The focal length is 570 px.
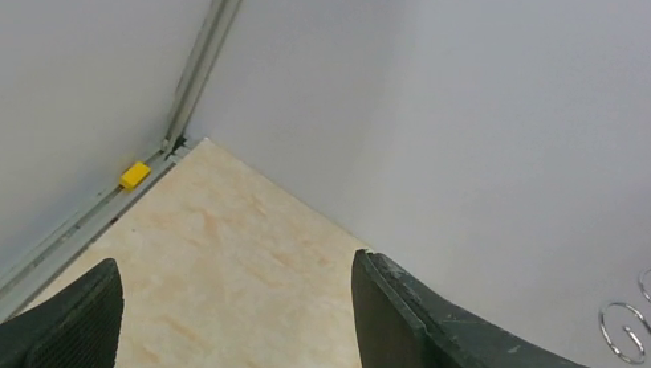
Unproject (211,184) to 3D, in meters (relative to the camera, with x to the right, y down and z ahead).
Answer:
(-0.172, 0.001, 0.848)

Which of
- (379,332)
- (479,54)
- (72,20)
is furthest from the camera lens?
(479,54)

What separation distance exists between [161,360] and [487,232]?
1.604 feet

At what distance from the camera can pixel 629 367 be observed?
902mm

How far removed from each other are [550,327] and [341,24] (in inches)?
21.57

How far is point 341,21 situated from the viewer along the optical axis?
2.463 ft

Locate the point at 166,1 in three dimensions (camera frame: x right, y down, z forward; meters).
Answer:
(-0.175, -0.200, 0.612)

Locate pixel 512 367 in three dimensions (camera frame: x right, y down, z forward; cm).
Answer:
(2.5, 2.5, 8.2)

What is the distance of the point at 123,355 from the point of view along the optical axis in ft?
1.965

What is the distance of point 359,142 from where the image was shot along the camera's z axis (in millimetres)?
837

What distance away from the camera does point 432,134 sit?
2.615ft

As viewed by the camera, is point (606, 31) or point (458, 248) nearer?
point (606, 31)

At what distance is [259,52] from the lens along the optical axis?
0.807m

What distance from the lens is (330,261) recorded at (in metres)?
0.861

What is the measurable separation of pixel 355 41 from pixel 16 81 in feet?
1.461

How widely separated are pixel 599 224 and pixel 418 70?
311 millimetres

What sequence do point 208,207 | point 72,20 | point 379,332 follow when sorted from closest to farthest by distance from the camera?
1. point 379,332
2. point 72,20
3. point 208,207

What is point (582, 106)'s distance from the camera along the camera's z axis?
723mm

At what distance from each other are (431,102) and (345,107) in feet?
0.383

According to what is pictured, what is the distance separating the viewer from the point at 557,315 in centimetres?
89.0

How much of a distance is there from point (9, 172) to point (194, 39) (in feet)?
1.132

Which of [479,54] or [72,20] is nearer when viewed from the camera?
[72,20]

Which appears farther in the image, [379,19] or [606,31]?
[379,19]
